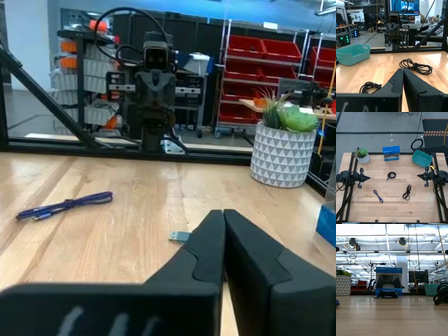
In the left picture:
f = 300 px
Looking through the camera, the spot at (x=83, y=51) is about 260.1 centimeters away.
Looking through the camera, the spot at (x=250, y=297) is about 6.9 centimeters away.
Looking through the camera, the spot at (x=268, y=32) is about 417.8 centimeters away.
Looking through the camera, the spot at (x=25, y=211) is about 45.8 centimeters away.
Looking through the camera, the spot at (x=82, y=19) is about 271.2 centimeters away.
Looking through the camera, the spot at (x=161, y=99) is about 54.7 centimeters away.
